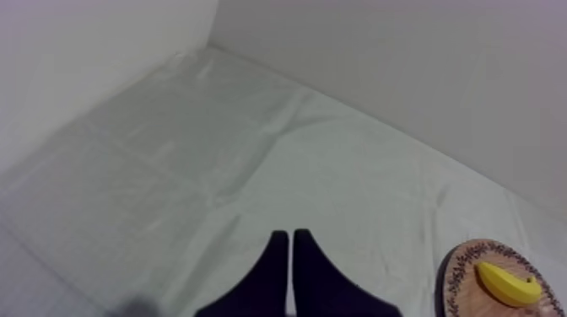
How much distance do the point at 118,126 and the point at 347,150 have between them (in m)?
0.364

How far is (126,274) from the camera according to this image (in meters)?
0.273

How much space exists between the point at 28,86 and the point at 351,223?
1.486 ft

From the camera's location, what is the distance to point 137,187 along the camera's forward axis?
0.361 m

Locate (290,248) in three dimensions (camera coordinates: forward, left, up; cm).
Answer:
(10.2, -0.2, -2.8)

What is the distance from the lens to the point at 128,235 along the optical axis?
1.011 ft

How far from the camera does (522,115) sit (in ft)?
1.838

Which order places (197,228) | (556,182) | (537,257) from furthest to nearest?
(556,182) > (537,257) > (197,228)

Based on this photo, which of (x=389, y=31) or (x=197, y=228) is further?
(x=389, y=31)

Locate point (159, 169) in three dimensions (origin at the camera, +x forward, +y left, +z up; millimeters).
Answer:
(395, 157, -10)

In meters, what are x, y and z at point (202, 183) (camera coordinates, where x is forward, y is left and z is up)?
(0.397, 0.100, -0.027)

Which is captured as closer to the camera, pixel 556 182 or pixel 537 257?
pixel 537 257

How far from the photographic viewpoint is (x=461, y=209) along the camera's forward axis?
510 mm

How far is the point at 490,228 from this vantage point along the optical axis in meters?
0.495

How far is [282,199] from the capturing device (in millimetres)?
413

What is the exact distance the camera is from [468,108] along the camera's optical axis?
59.4cm

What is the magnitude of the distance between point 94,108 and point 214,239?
296 mm

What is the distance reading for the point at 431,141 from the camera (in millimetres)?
648

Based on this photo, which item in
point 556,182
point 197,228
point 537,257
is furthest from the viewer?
point 556,182

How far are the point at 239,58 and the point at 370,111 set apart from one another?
306 millimetres

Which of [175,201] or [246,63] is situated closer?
[175,201]

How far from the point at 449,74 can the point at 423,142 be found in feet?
0.514

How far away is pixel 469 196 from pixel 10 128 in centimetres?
75.2
